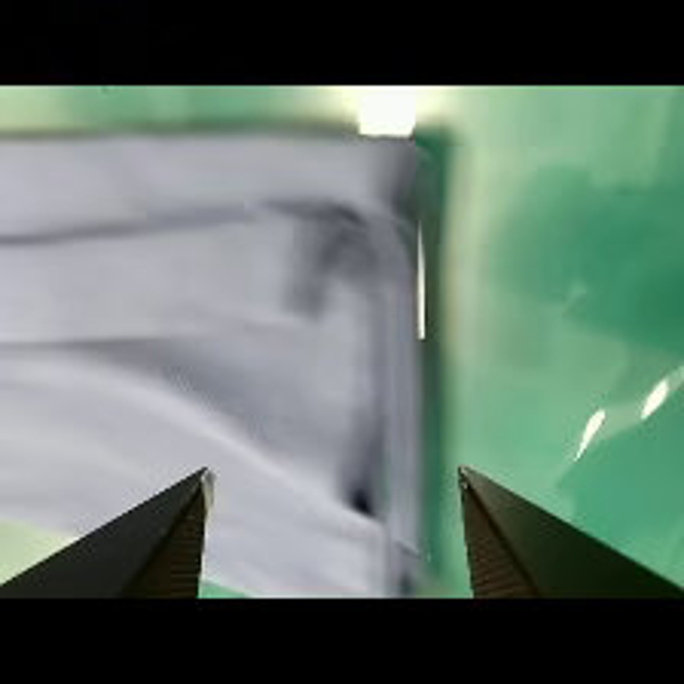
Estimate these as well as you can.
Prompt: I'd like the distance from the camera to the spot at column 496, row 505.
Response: Approx. 0.140 meters

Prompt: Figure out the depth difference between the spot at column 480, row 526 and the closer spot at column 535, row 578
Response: Approx. 0.027 meters

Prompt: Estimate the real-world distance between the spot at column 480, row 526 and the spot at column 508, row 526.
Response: Approx. 0.016 meters

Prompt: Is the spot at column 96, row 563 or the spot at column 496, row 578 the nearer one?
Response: The spot at column 96, row 563

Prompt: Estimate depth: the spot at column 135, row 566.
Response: Approx. 0.121 meters

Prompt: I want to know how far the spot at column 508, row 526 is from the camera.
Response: Approx. 0.131 meters

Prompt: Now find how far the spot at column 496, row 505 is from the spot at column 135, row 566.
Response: Approx. 0.071 meters

